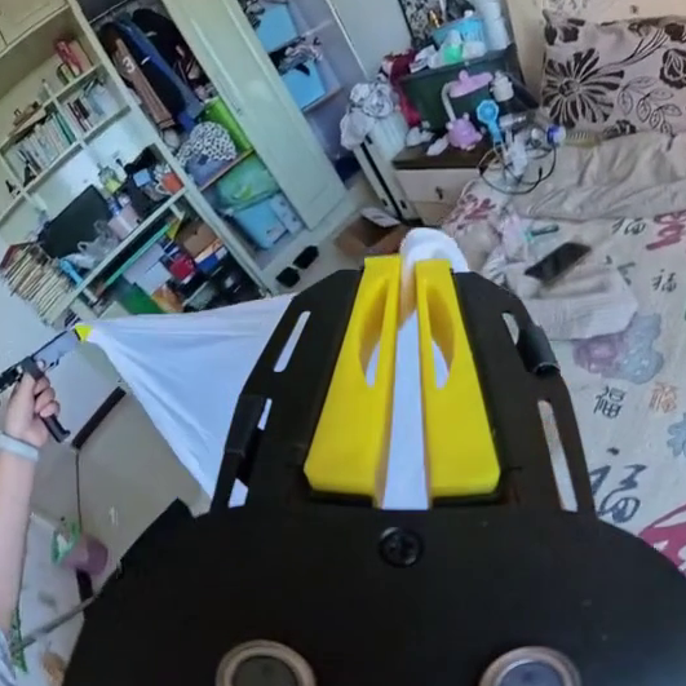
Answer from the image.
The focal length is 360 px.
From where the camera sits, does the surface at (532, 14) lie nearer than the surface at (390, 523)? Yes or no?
No.
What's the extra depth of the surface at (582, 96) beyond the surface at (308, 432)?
By about 786 millimeters.
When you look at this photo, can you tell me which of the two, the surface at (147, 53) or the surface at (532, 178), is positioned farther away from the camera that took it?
The surface at (147, 53), by depth.
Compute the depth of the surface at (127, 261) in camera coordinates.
Its depth is about 2045 millimeters.
